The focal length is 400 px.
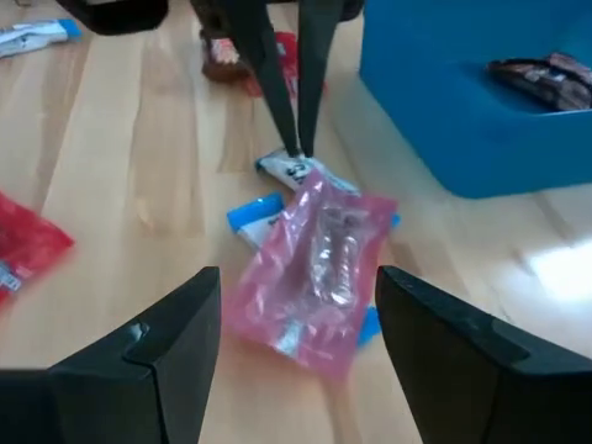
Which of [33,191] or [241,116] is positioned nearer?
[33,191]

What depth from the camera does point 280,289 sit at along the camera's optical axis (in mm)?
177

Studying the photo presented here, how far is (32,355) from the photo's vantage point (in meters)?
0.159

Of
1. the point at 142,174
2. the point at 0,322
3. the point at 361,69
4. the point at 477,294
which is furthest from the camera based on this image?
the point at 361,69

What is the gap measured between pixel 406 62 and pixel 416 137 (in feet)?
0.167

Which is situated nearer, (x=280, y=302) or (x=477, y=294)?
(x=280, y=302)

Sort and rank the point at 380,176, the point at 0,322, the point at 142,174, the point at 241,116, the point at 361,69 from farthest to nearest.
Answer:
the point at 361,69 → the point at 241,116 → the point at 380,176 → the point at 142,174 → the point at 0,322

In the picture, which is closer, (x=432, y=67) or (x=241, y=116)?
(x=432, y=67)

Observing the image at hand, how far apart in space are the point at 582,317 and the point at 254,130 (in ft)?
0.723

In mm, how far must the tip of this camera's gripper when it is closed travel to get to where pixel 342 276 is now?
81

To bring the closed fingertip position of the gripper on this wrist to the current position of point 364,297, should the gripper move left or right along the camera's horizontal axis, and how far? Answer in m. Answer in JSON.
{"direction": "right", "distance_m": 0.027}

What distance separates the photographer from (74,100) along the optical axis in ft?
0.926

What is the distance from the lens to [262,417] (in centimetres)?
15.6

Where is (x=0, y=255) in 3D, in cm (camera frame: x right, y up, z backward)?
(-13.9, -1.6, -17.9)

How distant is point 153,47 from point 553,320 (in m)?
0.358

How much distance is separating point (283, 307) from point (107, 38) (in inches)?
12.52

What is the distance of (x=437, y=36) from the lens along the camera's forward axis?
0.362 meters

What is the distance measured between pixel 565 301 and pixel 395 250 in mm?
89

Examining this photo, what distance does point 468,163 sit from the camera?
241 millimetres

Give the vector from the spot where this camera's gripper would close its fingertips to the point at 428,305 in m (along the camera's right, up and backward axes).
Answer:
(0.023, 0.001, 0.026)

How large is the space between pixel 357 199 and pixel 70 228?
0.154m

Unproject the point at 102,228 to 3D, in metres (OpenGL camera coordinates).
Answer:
(-0.103, -0.004, -0.208)

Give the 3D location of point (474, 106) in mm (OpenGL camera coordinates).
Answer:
(95, 62, -220)

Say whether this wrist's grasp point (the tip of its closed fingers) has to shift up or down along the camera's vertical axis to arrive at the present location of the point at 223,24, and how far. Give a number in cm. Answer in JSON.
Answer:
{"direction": "up", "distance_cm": 10.3}

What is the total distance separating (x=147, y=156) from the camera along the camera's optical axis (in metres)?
0.251

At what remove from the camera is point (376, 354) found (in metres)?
0.181

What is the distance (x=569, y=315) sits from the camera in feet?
0.685
